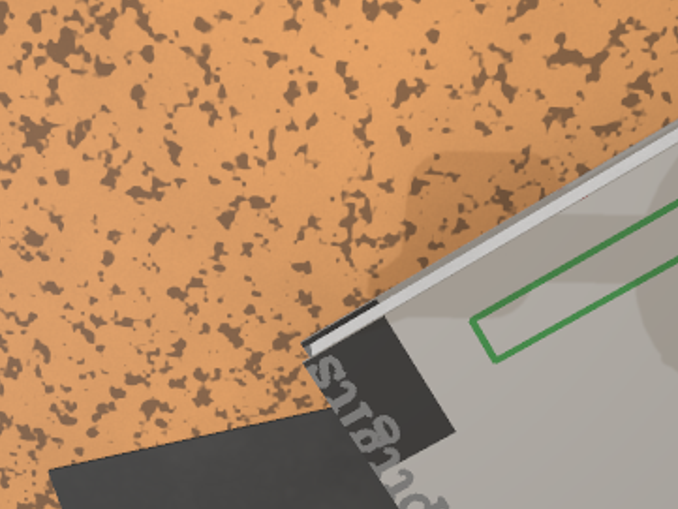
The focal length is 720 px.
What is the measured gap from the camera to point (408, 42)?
0.161 metres

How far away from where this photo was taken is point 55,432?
0.571ft

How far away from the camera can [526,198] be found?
171 millimetres

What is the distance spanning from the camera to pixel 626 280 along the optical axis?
0.162 metres

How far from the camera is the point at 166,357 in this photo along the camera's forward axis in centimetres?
17.2

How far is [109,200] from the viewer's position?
16.2 cm

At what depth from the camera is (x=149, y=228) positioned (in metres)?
0.165
